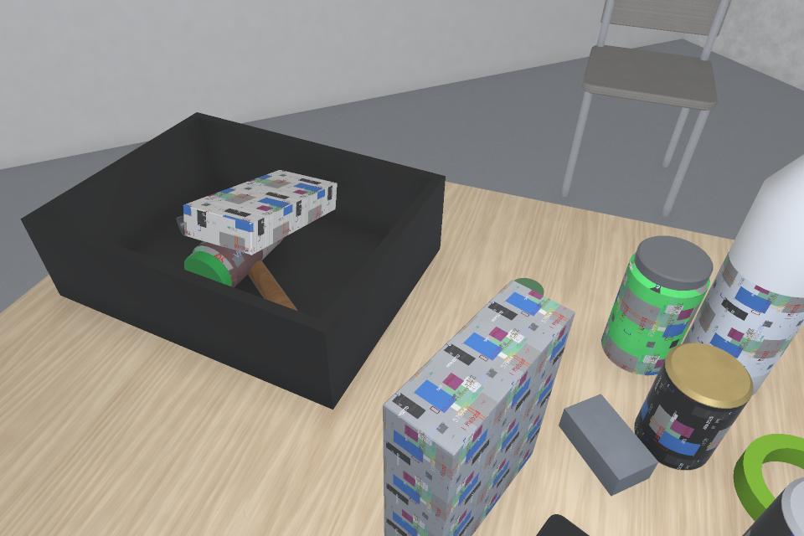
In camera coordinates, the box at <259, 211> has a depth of 639 millimeters.
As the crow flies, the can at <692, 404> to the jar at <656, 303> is 112 millimeters.
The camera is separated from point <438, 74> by 3013 millimeters.
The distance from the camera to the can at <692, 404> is 501 millimeters.
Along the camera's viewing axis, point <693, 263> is 572 millimeters out.
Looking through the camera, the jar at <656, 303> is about 576 millimeters away.
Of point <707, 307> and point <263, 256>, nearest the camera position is point <707, 307>.
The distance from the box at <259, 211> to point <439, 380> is 340 millimeters.
